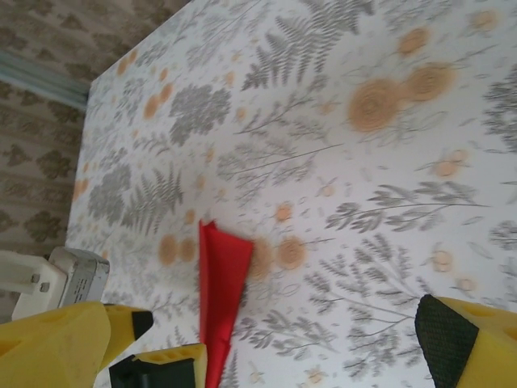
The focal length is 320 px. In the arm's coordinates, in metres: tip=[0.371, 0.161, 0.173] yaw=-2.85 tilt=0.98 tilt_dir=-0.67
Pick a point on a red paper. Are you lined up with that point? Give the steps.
Red paper: pixel (224, 254)
Where the gripper would land, going straight down: (417, 299)
Gap right in the picture ≈ -0.174 m
Gap up in the picture ≈ 0.045 m
Picture right, in the arm's axes = (cos(yaw), sin(yaw)) = (cos(-2.85), sin(-2.85)) = (-0.958, -0.287)
Picture up, in the arm's axes = (-sin(yaw), cos(yaw)) = (0.287, -0.958)
Move = gap right × picture right + gap up × picture up = -0.174 × (-0.958, -0.287) + 0.045 × (0.287, -0.958) = (0.180, 0.007) m
Target = tip + move = (0.371, 0.161) + (0.180, 0.007) = (0.551, 0.168) m
Length of the move = √(0.180² + 0.007²) = 0.180 m
Lined up (within 0.02 m)? 0.180 ≥ 0.02, so no
